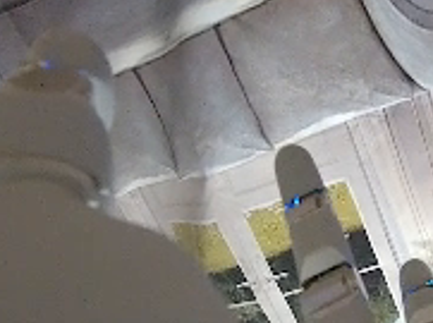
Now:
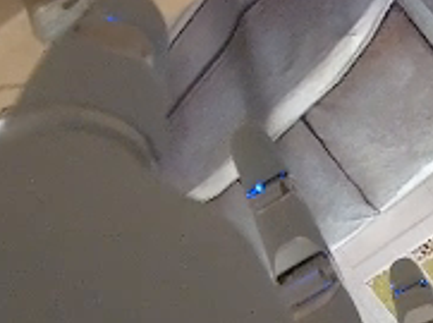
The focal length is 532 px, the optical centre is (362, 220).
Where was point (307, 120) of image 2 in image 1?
[219, 31]
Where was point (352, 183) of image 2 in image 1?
[252, 110]
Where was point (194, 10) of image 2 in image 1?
out of view
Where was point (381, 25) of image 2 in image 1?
out of view
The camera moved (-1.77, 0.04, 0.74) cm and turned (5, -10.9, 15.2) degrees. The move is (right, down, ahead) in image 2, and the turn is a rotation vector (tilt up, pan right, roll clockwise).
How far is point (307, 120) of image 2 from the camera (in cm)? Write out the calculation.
In image 1: (219, 31)
Lens distortion: small, but non-square pixels can throw off triangulation
Estimated depth ≈ 63.5 cm
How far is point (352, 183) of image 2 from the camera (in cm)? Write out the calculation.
In image 1: (252, 110)
Lens distortion: small, but non-square pixels can throw off triangulation
Estimated depth ≈ 66.0 cm
